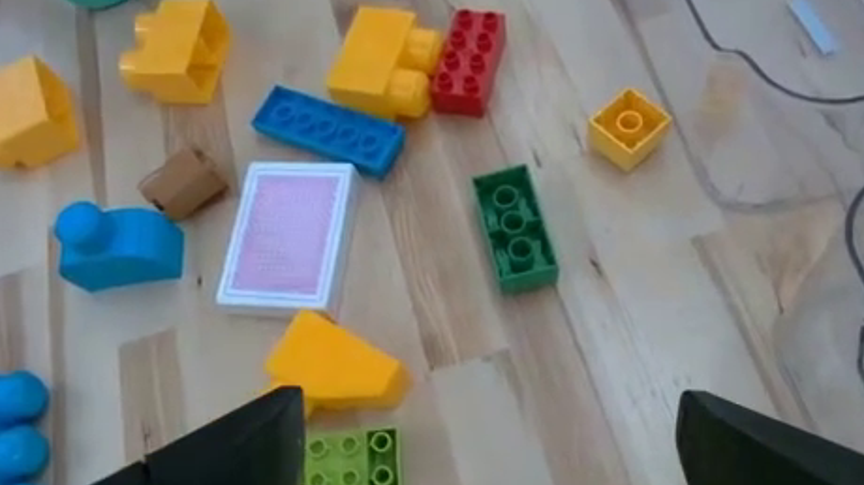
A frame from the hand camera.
Q1. With the photo rotated by one half turn, is the green brick at (524,269) to the left or right of the long blue brick at (299,119)?
A1. left

Q2. If the gripper's shell got scuffed by the long blue brick at (299,119), which side, left or right in the camera's view, would the scuff least likely be on?
A2. right

Q3. If grasping right here misses the yellow block at (387,59), should the retry be further to the right or left in the camera view?
A3. left

Q4. As a shutter curtain closes across the frame starting from the right, which is hidden last, the green brick at (524,269) or the yellow block at (387,59)?
A4. the yellow block

Q5. Reading the picture as a north-up map, is the long blue brick at (299,119) further north than the green brick at (524,269)?
A5. yes

